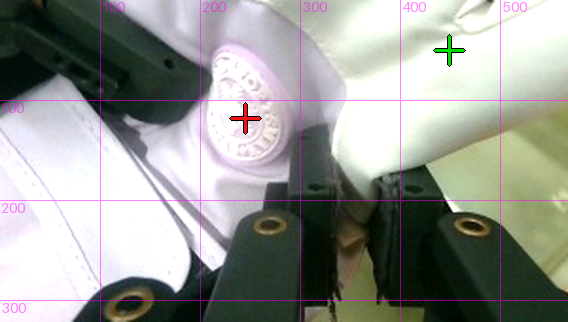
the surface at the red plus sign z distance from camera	10 centimetres
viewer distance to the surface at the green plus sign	7 centimetres
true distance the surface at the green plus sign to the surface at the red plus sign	5 centimetres
